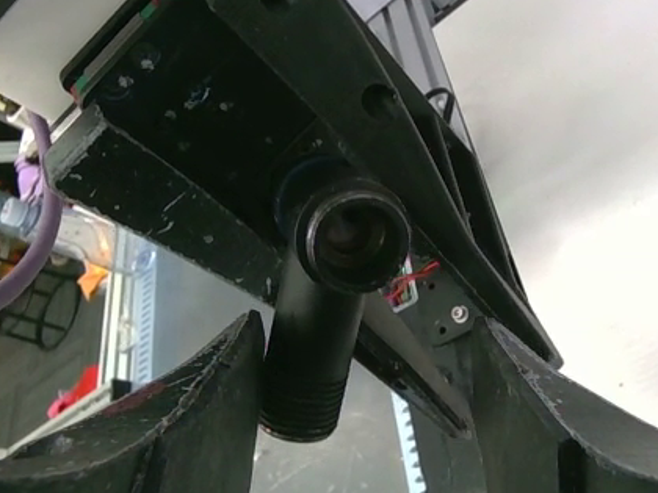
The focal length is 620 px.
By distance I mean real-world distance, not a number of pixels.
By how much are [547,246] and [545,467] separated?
38.4cm

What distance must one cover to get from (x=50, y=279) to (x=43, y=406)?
2.178 feet

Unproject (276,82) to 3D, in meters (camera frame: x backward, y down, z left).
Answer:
(-0.140, -0.037, 0.012)

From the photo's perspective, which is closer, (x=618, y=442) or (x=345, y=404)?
(x=618, y=442)

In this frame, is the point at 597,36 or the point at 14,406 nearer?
the point at 597,36

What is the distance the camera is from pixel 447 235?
0.151 meters

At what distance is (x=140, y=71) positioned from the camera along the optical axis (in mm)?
135

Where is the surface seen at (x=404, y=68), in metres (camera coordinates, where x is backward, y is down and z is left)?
(-0.626, -0.183, -0.079)

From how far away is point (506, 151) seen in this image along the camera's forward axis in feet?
1.633

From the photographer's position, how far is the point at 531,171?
47.3cm

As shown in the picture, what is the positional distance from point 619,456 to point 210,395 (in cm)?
6.0

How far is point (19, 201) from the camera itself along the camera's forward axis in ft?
2.481

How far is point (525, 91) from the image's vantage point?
0.505 m

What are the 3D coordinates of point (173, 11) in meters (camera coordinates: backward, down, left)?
(-0.130, -0.048, 0.032)

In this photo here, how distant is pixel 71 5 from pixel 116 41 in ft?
0.039

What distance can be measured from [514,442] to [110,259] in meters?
0.793

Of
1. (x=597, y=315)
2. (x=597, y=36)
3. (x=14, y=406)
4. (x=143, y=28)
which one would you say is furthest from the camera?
(x=14, y=406)

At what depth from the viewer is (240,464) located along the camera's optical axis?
0.112m

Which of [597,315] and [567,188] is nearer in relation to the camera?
[597,315]

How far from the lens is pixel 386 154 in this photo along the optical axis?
143 millimetres

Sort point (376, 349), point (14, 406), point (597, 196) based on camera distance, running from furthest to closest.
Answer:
point (14, 406)
point (597, 196)
point (376, 349)

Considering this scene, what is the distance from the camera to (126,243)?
0.844 m

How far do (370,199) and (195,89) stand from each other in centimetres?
4.9
